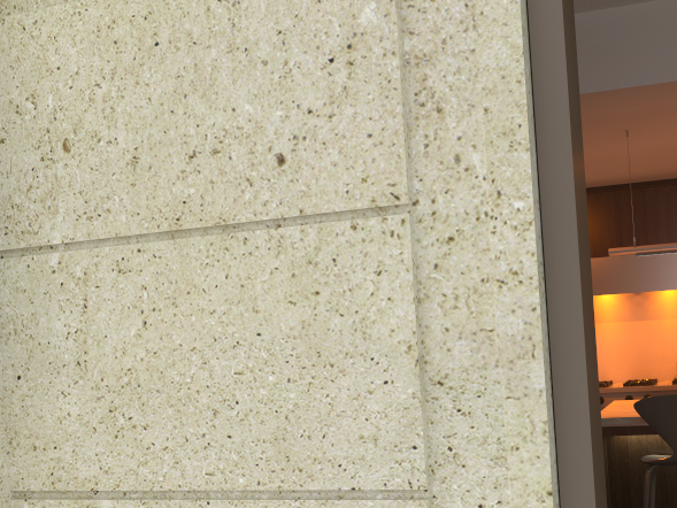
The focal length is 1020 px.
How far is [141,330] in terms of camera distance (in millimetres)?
2129

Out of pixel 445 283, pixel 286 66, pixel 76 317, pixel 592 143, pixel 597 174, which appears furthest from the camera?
pixel 597 174

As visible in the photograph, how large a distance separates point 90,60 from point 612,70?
3502 millimetres

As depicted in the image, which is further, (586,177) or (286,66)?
(586,177)

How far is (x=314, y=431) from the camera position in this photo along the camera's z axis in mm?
1961

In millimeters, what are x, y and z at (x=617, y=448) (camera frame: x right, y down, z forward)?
(1615, 1125, 5800)

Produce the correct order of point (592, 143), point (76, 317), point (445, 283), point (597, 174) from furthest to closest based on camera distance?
1. point (597, 174)
2. point (592, 143)
3. point (76, 317)
4. point (445, 283)

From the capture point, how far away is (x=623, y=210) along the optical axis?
848 cm

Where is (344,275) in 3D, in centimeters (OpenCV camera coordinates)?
(1, 4, 196)

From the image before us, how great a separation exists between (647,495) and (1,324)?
13.3ft

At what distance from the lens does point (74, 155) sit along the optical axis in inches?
87.4

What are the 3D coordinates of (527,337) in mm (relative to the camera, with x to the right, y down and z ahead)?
(342, 151, 1836)

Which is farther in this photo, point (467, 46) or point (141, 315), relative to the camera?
point (141, 315)

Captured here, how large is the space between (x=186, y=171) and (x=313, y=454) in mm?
631

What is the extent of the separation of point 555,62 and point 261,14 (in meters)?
0.59

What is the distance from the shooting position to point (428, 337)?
1.91 meters

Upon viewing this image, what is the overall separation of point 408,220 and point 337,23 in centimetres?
41

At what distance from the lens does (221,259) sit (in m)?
2.06

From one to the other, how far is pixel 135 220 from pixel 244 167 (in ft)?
0.90

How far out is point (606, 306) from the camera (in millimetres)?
8773

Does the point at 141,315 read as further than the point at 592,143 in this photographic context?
No

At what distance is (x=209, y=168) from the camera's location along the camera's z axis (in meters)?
2.08

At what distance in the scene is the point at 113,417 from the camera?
7.05ft
